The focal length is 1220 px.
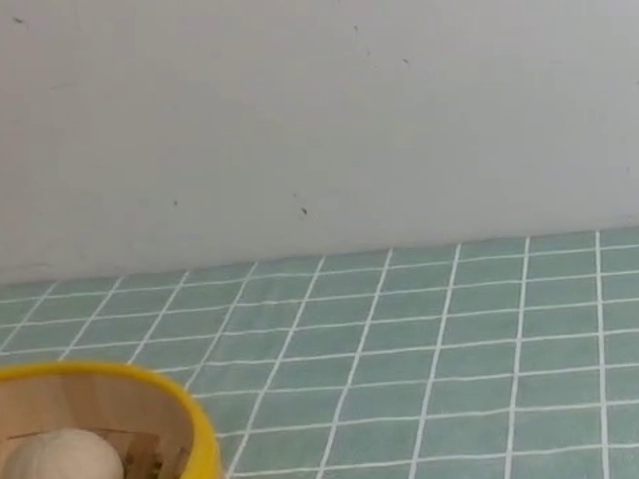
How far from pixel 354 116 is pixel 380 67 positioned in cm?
3.8

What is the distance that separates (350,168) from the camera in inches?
33.01

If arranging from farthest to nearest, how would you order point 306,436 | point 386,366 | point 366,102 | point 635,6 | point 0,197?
point 0,197, point 366,102, point 635,6, point 386,366, point 306,436

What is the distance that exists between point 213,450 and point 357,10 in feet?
1.15

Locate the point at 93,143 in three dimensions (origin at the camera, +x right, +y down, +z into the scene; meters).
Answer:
(-0.149, -0.063, 0.864)

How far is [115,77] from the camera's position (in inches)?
33.02

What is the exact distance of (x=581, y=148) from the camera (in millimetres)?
802

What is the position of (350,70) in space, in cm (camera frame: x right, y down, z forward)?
(2.1, -10.9, 80.7)

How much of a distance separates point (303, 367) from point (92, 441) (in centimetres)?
18.2

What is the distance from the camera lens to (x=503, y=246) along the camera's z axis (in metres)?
0.83

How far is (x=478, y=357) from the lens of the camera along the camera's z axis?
694 millimetres

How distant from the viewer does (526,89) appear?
792 millimetres

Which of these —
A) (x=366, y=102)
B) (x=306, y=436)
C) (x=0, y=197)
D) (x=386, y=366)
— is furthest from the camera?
(x=0, y=197)

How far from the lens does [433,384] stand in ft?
2.22

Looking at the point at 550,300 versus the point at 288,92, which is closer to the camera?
the point at 550,300

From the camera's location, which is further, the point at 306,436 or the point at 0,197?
the point at 0,197

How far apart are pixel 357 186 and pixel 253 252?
0.09 m

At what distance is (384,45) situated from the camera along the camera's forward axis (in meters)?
0.80

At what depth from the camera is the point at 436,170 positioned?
828 millimetres

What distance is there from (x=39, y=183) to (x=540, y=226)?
34.5 centimetres

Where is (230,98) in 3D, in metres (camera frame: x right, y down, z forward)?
(-0.057, -0.091, 0.831)

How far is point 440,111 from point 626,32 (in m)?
0.13

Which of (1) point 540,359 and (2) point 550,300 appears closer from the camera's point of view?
(1) point 540,359
